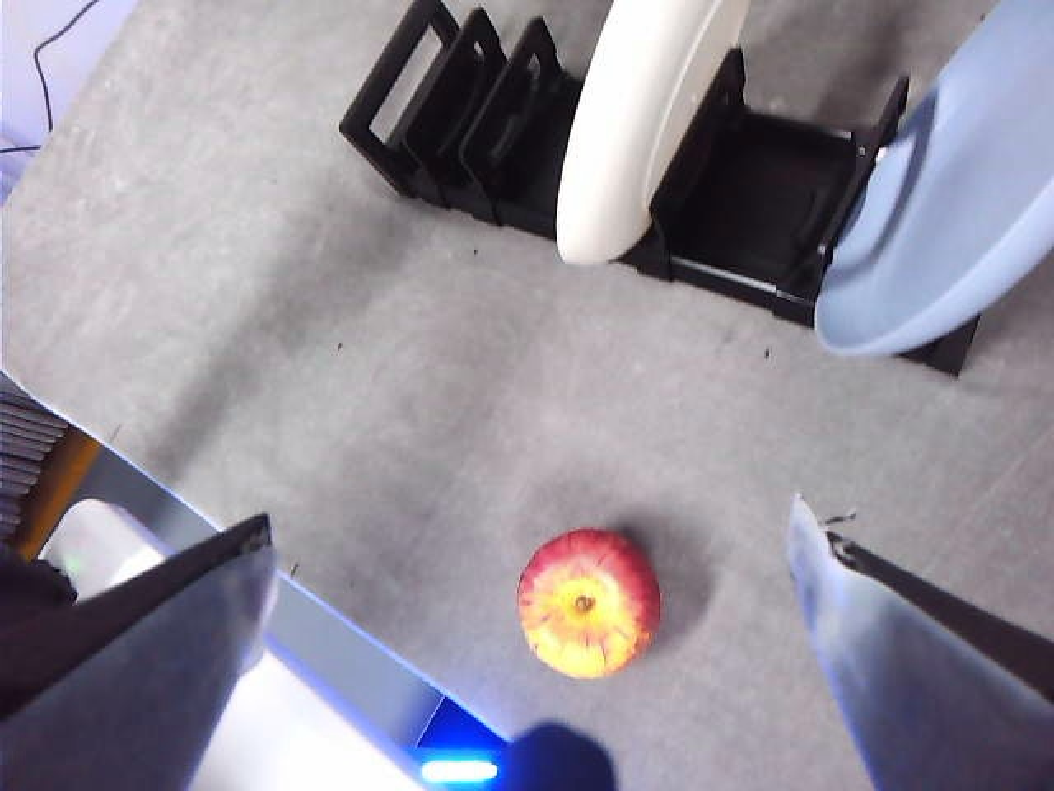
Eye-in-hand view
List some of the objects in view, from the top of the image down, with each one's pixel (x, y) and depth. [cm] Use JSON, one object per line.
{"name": "white plate", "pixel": [652, 63], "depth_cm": 30.2}
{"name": "black dish rack", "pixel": [751, 206], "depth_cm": 45.4}
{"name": "white plate", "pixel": [957, 210], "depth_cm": 35.1}

